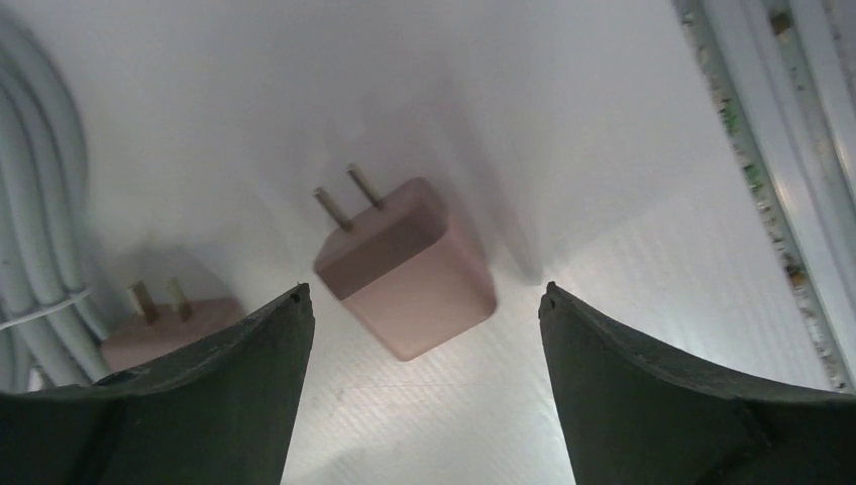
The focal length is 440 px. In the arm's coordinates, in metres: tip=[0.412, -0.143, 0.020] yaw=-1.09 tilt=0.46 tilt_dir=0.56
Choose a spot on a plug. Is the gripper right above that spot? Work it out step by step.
Plug: at (400, 267)
Going straight down, the gripper lands at: (427, 291)
Gap right in the picture ≈ -0.007 m
Gap up in the picture ≈ 0.018 m
Picture right, in the arm's axes = (cos(yaw), sin(yaw)) = (cos(-1.09), sin(-1.09)) = (0.462, -0.887)
Picture up, in the arm's axes = (-sin(yaw), cos(yaw)) = (0.887, 0.462)
Move = gap right * picture right + gap up * picture up = -0.007 * (0.462, -0.887) + 0.018 * (0.887, 0.462) = (0.013, 0.015) m
New position = tip + move = (0.412, -0.143) + (0.013, 0.015) = (0.425, -0.128) m
Length of the move = sqrt(0.013^2 + 0.015^2) = 0.01985 m
Lined up (within 0.02 m)? 0.01985 < 0.02, so yes
